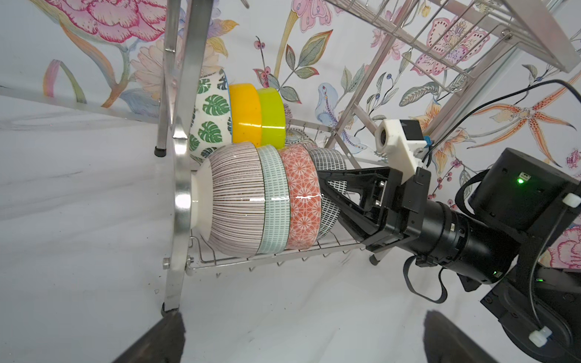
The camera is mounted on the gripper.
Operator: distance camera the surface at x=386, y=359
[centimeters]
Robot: 30.6
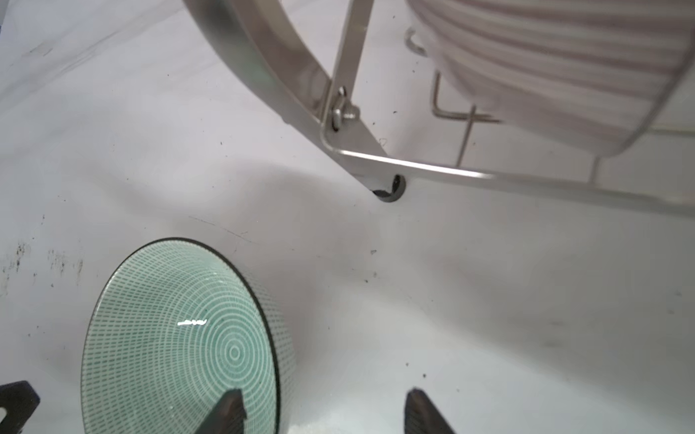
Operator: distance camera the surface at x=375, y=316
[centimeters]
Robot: 16.4
